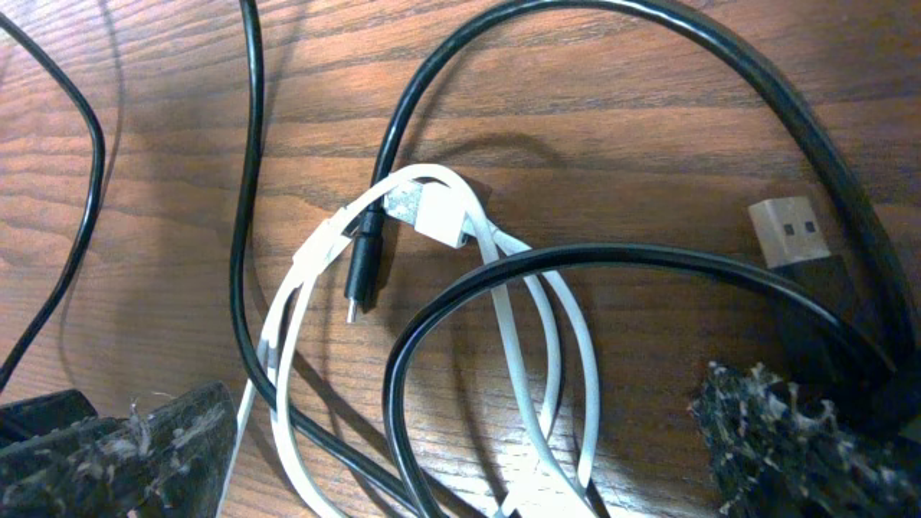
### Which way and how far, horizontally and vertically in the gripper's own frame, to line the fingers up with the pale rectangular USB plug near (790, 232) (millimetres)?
67 mm right and 37 mm up

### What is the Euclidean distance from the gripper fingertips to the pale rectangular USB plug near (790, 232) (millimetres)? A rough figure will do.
~78 mm

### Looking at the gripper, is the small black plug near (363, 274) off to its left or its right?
left

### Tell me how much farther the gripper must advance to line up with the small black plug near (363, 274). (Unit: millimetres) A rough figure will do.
~44 mm

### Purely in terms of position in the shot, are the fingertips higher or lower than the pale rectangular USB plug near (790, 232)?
lower

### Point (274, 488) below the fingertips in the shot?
yes

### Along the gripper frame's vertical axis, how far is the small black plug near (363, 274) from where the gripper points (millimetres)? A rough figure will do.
13 mm up

